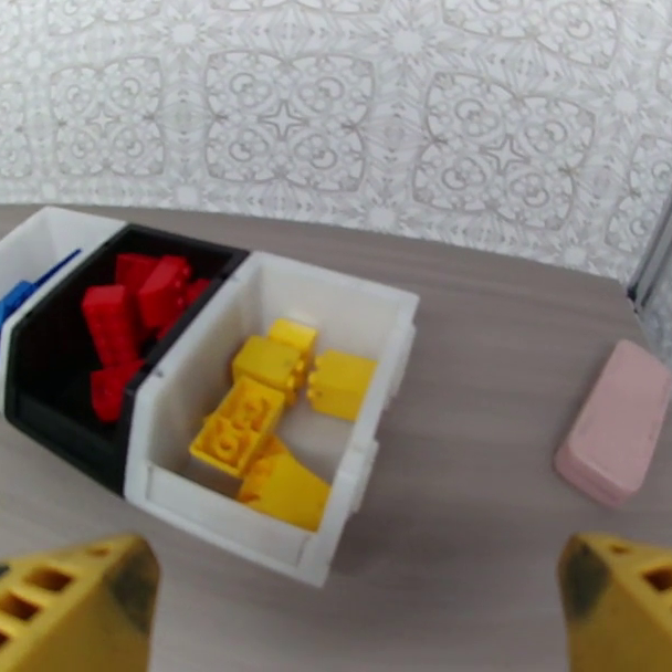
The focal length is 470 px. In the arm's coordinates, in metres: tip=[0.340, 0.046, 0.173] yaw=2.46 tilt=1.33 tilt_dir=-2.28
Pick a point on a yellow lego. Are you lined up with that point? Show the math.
Yellow lego: pixel (338, 381)
Where the gripper would land if it went straight down: (342, 665)
Error right in the image ≈ -0.008 m
Error up in the image ≈ 0.173 m
Image right, in the arm's axes = (cos(yaw), sin(yaw)) = (cos(2.46), sin(2.46)) = (-0.777, 0.630)
Image up, in the arm's axes = (-sin(yaw), cos(yaw)) = (-0.630, -0.777)
Move = error right * image right + error up * image up = -0.008 * (-0.777, 0.630) + 0.173 * (-0.630, -0.777) = (-0.103, -0.139) m
Target = tip + move = (0.340, 0.046) + (-0.103, -0.139) = (0.237, -0.093) m
Distance to move = sqrt((-0.103)^2 + (-0.139)^2) = 0.173 m
Lined up (within 0.02 m)? 0.173 >= 0.02, so no
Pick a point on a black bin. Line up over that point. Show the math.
Black bin: pixel (53, 358)
Where the gripper would land if it went straight down: (342, 665)
Error right in the image ≈ -0.214 m
Error up in the image ≈ 0.162 m
Image right, in the arm's axes = (cos(yaw), sin(yaw)) = (cos(2.46), sin(2.46)) = (-0.777, 0.630)
Image up, in the arm's axes = (-sin(yaw), cos(yaw)) = (-0.630, -0.777)
Move = error right * image right + error up * image up = -0.214 * (-0.777, 0.630) + 0.162 * (-0.630, -0.777) = (0.064, -0.261) m
Target = tip + move = (0.340, 0.046) + (0.064, -0.261) = (0.404, -0.215) m
Distance to move = sqrt(0.064^2 + (-0.261)^2) = 0.269 m
Lined up before moving (within 0.02 m)? 0.269 >= 0.02, so no
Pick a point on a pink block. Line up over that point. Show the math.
Pink block: pixel (606, 453)
Where the gripper would land if it went straight down: (342, 665)
Error right in the image ≈ 0.180 m
Error up in the image ≈ 0.124 m
Image right, in the arm's axes = (cos(yaw), sin(yaw)) = (cos(2.46), sin(2.46)) = (-0.777, 0.630)
Image up, in the arm's axes = (-sin(yaw), cos(yaw)) = (-0.630, -0.777)
Move = error right * image right + error up * image up = 0.180 * (-0.777, 0.630) + 0.124 * (-0.630, -0.777) = (-0.218, 0.017) m
Target = tip + move = (0.340, 0.046) + (-0.218, 0.017) = (0.122, 0.063) m
Distance to move = sqrt((-0.218)^2 + 0.017^2) = 0.219 m
Lined up before moving (within 0.02 m)? 0.219 >= 0.02, so no
